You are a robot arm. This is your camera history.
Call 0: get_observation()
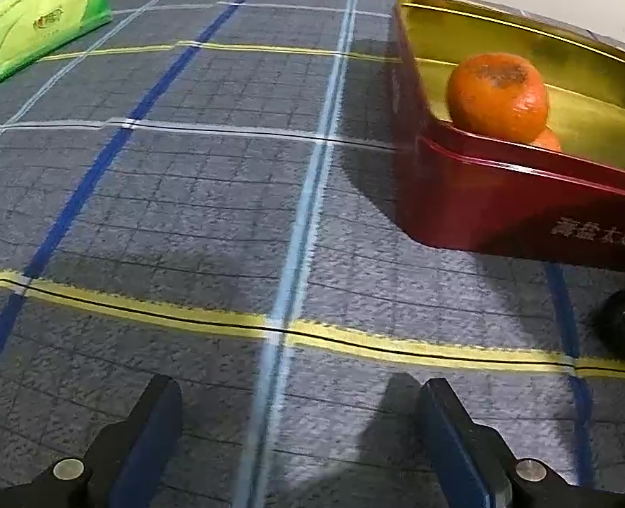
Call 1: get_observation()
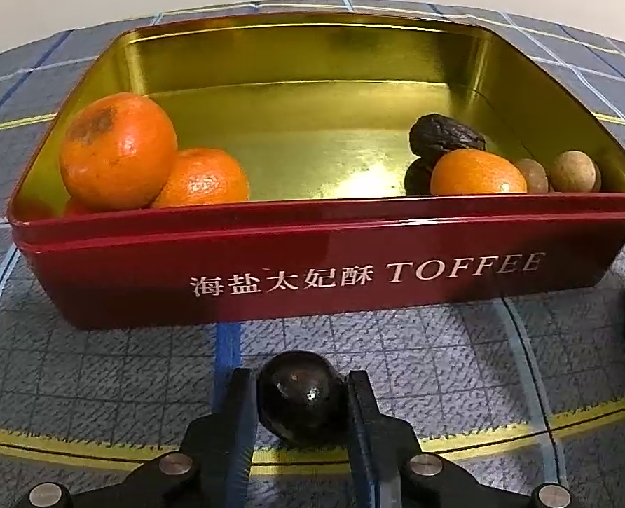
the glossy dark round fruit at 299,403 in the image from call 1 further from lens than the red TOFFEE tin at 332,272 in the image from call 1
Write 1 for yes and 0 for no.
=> 0
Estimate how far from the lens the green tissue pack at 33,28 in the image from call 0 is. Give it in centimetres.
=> about 27.0 centimetres
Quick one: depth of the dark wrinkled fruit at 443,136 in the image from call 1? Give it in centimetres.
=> about 18.3 centimetres
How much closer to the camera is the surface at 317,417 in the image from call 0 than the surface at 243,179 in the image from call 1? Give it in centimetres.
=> 4.2 centimetres
